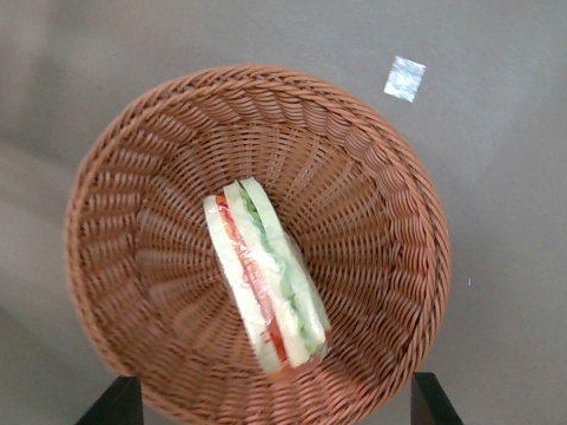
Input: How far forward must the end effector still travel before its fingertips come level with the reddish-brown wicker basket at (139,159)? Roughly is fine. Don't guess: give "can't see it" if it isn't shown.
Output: 0.21 m
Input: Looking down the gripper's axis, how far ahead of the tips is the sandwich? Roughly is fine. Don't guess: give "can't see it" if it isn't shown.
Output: 0.14 m
